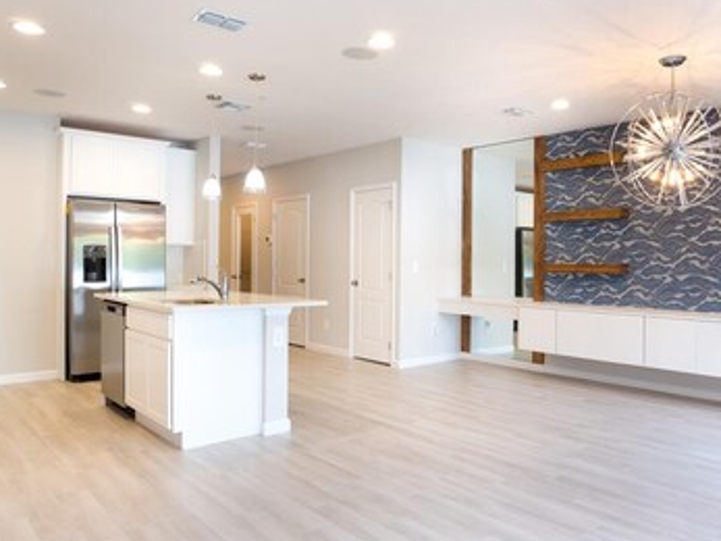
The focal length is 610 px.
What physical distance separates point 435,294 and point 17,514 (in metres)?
5.17

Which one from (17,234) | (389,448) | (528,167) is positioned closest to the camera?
(389,448)

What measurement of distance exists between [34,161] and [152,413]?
338 cm

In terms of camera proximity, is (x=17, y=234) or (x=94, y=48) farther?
(x=17, y=234)

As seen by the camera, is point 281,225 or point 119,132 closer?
point 119,132

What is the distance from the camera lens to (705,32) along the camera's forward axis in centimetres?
349

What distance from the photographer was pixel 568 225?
6.67 metres

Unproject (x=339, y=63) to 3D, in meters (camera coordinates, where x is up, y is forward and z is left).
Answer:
(1.50, 4.42, 0.13)

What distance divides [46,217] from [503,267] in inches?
214

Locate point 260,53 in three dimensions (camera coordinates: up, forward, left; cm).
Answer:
(150, 427, 67)

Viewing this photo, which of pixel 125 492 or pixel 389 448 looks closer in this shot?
pixel 125 492

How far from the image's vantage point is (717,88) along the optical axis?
4.71m

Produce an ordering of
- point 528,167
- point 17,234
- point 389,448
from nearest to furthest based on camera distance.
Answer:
point 389,448 → point 17,234 → point 528,167

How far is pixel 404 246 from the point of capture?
7207mm

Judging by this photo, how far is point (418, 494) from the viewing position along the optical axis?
10.9 ft

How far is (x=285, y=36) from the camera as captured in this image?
155 inches

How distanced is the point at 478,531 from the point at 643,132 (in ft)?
11.3

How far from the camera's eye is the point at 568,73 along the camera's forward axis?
4438 mm

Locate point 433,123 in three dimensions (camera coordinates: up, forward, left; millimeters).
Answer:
(1543, 6332, -789)

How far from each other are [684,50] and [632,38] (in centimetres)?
46

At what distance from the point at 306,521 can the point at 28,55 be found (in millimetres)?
3717

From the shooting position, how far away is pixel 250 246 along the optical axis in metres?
9.84

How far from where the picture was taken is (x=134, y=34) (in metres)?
4.02
